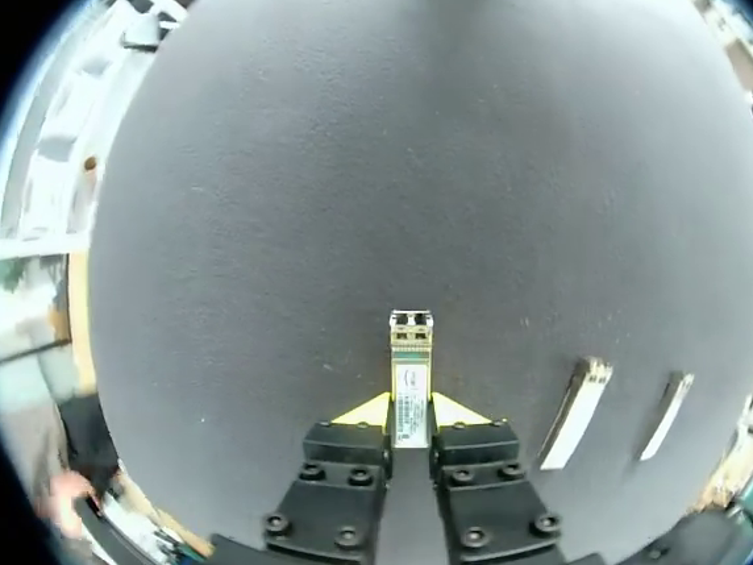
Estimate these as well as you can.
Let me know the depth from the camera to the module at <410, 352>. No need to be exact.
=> It's 10 centimetres away.
